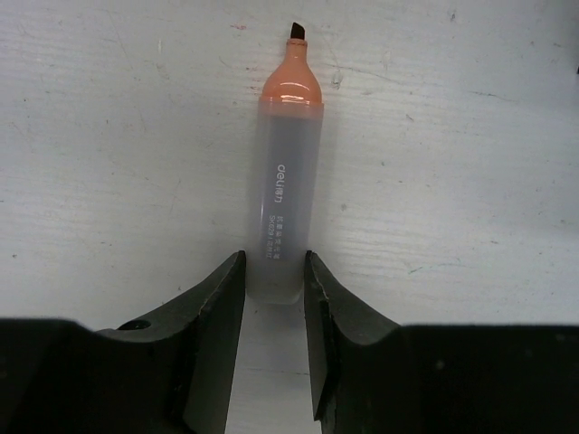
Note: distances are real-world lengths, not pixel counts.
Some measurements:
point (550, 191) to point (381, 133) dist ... 7 cm
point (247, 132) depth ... 14 cm
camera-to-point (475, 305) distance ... 16 cm
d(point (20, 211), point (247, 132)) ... 10 cm
